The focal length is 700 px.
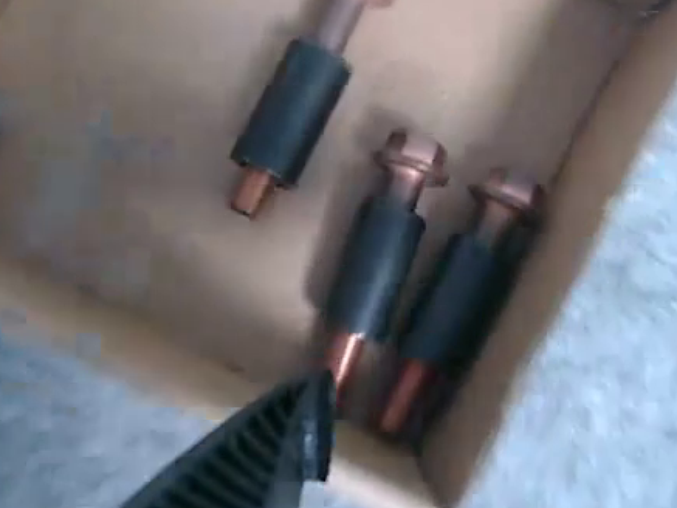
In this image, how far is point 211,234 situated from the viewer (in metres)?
0.190

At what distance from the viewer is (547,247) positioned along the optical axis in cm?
16.7

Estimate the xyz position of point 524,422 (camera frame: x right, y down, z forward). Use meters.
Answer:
(0.052, 0.047, 0.192)

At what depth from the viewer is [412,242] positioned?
179 mm

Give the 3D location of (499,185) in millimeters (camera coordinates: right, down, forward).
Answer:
(42, -18, 178)

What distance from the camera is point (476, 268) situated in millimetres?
177

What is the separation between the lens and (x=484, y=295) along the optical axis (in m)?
0.177

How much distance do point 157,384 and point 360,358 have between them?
62mm

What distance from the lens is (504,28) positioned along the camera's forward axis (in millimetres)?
193

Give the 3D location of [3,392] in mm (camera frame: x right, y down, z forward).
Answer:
(-87, 36, 189)

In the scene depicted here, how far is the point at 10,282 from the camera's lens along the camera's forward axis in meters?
0.156

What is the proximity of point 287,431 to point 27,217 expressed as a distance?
11.5cm

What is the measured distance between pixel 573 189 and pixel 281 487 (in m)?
0.108

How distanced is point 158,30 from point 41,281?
0.238 ft

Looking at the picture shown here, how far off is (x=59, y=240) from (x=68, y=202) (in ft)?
0.034

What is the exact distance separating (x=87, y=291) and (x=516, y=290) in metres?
0.110

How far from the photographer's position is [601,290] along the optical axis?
0.194 m

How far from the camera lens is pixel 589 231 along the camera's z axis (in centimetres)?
14.8
